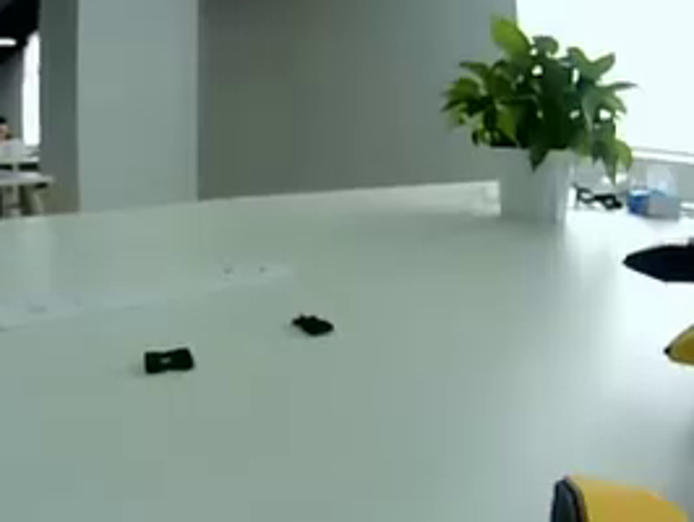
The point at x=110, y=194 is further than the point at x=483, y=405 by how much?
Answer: 248.9 cm
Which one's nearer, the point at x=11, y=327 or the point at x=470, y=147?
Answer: the point at x=11, y=327
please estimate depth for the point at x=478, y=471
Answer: 22.6 cm
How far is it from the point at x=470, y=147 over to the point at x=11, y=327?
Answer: 244.8 cm
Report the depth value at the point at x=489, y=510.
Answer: 19.9 cm
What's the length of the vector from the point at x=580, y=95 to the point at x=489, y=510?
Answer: 85.7 cm
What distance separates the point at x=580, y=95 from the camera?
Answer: 88.0 cm
